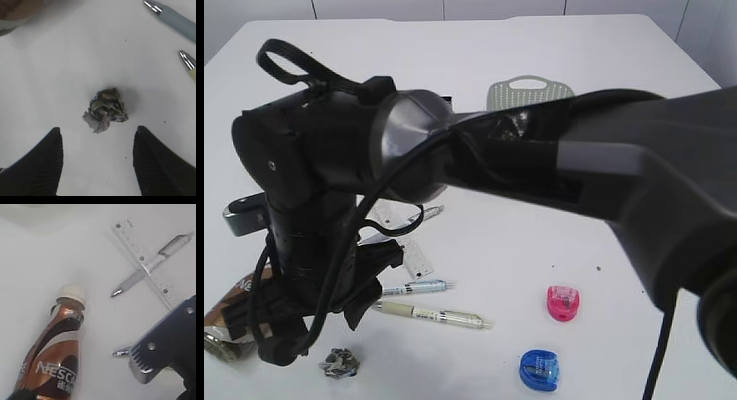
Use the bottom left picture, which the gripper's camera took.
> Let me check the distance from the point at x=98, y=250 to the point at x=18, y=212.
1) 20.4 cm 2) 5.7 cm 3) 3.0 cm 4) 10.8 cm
4
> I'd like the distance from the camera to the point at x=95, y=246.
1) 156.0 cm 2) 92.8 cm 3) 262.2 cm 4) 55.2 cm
4
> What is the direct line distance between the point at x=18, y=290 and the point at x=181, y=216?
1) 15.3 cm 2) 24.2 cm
2
